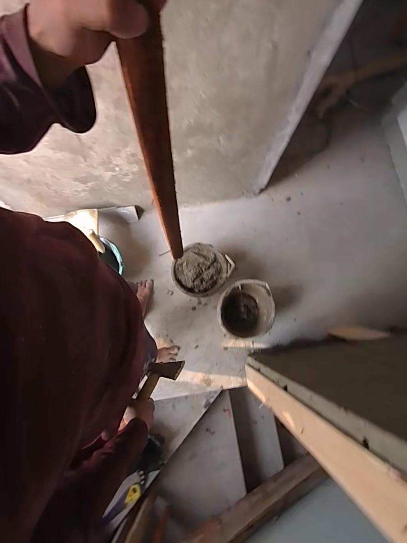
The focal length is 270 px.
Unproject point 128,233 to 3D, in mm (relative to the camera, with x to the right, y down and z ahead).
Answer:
(-383, -191, 1368)

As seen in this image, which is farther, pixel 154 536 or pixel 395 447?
pixel 154 536

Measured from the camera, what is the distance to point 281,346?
1.287 meters

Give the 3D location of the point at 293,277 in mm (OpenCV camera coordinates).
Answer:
(432, 28, 1302)

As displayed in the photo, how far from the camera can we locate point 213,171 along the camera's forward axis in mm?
1174

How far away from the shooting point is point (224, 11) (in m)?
0.574

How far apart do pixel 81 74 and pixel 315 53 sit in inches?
27.36

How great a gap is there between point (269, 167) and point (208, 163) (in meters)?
0.282

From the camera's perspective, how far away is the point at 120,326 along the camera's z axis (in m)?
0.325

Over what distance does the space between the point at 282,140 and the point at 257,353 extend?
896mm

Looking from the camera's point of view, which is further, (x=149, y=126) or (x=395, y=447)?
(x=395, y=447)

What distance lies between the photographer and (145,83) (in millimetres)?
251

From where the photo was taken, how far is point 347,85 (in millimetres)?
1601

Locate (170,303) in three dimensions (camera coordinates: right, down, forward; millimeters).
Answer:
(-166, 160, 1325)

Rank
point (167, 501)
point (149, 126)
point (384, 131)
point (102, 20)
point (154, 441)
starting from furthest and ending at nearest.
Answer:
point (384, 131) > point (167, 501) > point (154, 441) > point (149, 126) > point (102, 20)

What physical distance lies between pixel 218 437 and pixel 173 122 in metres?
1.512

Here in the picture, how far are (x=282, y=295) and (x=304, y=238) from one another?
337mm

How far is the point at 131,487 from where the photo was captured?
1271 mm

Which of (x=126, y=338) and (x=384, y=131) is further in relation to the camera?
(x=384, y=131)

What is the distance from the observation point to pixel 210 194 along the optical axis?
1.364 meters

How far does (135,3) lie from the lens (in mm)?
189

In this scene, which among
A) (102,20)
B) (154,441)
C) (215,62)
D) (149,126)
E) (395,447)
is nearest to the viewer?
(102,20)

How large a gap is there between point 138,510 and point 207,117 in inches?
70.04
